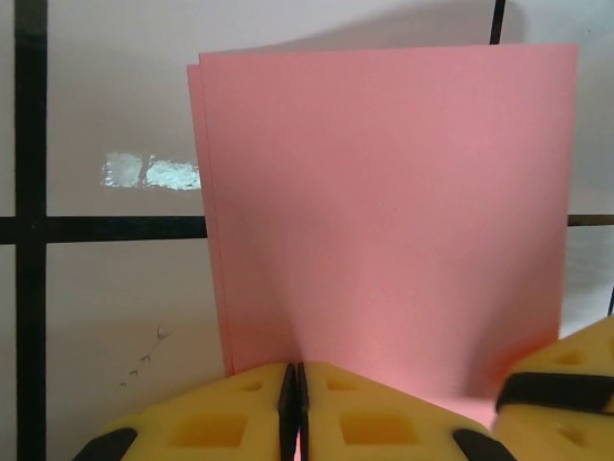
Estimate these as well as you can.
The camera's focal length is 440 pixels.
Say the depth of the spot at (219,94). Use a full sentence.
Answer: The spot at (219,94) lies at roughly 74 millimetres from the camera.
From the camera, how far is the spot at (430,261)? Use a full sentence.
Answer: The spot at (430,261) lies at roughly 108 millimetres from the camera.
How far is the spot at (394,48) from me, looking through this camera? Use a full sentence.
Answer: The depth of the spot at (394,48) is 93 millimetres.
I need to know which is nearer the camera, the spot at (534,377) or the spot at (77,186). Use a full sentence.
Answer: Looking at the spot at (534,377) and the spot at (77,186), what sits nearer the lens is the spot at (77,186).
What is the depth value of the spot at (227,226)? Use a full sentence.
Answer: The spot at (227,226) is at a depth of 79 millimetres.
